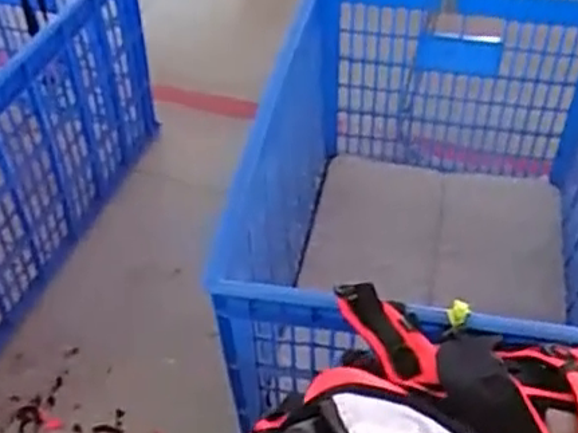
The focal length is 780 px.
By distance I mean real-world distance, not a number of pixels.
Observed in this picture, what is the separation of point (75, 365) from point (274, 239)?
1.372ft

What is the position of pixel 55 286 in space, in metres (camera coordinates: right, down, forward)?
(-0.444, 0.133, 1.533)

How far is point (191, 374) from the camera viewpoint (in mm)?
1461

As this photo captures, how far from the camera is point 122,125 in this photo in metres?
1.736

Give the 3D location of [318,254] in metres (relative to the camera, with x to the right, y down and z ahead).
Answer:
(0.060, 0.076, 1.573)

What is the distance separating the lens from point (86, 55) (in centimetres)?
157.7

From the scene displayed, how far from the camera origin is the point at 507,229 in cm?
150.9

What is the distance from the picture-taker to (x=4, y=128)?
1.394m

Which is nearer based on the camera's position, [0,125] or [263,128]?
[263,128]

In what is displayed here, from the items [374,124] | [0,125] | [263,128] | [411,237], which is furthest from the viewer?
[374,124]

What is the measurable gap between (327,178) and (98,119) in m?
0.520

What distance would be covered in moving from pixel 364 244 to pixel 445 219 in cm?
17.3

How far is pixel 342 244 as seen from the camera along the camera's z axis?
62.00 inches

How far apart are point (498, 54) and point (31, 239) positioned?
96.9cm

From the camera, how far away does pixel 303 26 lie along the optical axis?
142.3 centimetres

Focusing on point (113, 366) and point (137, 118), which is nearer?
point (113, 366)

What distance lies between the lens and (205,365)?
4.774 feet

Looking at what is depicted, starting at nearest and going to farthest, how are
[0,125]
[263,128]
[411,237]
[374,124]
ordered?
[263,128] < [0,125] < [411,237] < [374,124]

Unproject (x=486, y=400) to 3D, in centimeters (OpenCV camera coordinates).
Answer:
(20.3, 18.9, 79.2)

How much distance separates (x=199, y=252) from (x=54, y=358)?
1.083 feet

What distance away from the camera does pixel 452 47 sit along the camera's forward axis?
1533mm

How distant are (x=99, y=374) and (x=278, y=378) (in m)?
0.400

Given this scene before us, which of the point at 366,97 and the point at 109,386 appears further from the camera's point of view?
the point at 366,97
